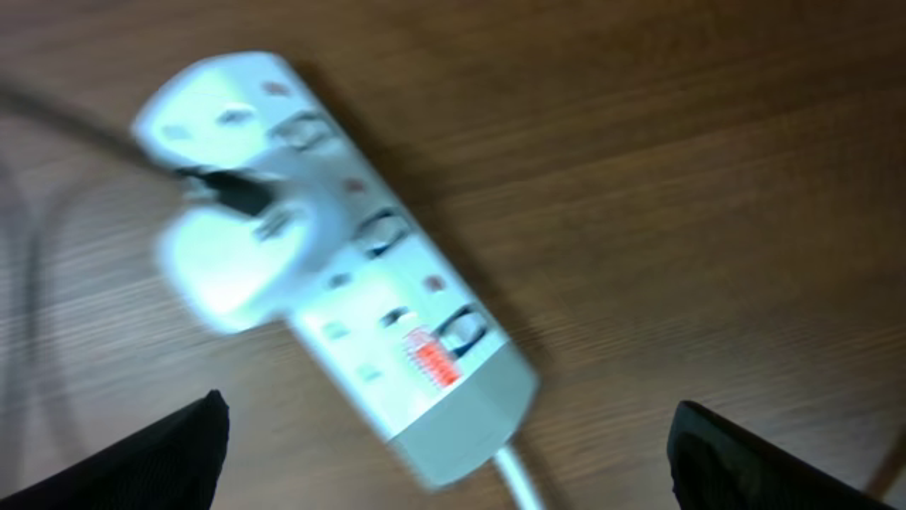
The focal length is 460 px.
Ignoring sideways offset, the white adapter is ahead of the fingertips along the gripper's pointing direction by 8.3 cm.
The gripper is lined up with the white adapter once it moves 4.3 cm left and 1.3 cm up.
